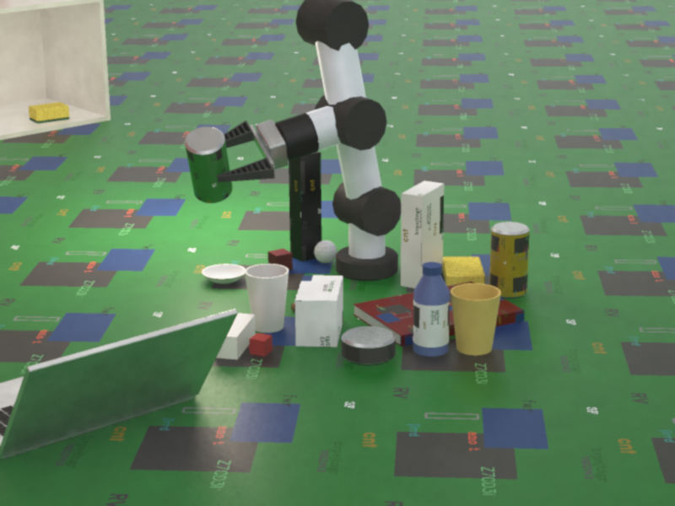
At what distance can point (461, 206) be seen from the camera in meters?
2.983

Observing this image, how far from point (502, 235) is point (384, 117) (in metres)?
0.287

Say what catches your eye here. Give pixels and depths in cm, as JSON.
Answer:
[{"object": "laptop", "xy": [109, 384], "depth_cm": 188.2}, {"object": "box", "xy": [319, 311], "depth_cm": 222.7}]

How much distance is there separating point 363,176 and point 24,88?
5.707 ft

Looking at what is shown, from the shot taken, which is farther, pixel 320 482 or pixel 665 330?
pixel 665 330

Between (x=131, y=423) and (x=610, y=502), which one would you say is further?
(x=131, y=423)

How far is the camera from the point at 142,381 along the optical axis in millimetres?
1929

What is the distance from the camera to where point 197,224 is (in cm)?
287.2

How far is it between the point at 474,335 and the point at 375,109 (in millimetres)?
435

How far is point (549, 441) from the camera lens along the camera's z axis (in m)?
1.919

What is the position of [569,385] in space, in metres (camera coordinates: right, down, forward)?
(0.345, 0.198, 2.095)

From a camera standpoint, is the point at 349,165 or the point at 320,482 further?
the point at 349,165

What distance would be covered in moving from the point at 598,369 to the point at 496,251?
354mm

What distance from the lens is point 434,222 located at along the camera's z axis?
8.210 ft

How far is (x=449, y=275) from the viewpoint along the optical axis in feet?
8.138

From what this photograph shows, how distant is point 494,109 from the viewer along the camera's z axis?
3861mm

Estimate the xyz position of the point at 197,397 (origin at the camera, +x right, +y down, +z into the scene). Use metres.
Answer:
(-0.206, 0.212, 2.064)

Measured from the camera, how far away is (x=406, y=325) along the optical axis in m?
2.281
